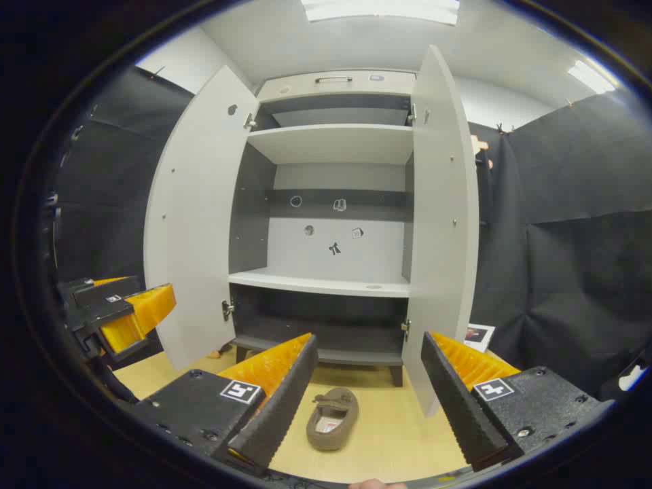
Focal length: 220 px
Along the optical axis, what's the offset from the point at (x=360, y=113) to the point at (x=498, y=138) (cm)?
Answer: Roughly 22.8 cm farther from the camera.
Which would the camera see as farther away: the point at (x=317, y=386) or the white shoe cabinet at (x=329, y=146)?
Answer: That would be the white shoe cabinet at (x=329, y=146).
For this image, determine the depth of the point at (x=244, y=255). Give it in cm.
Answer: It's about 62.4 cm away.
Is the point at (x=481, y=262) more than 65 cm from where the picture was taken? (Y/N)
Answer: Y
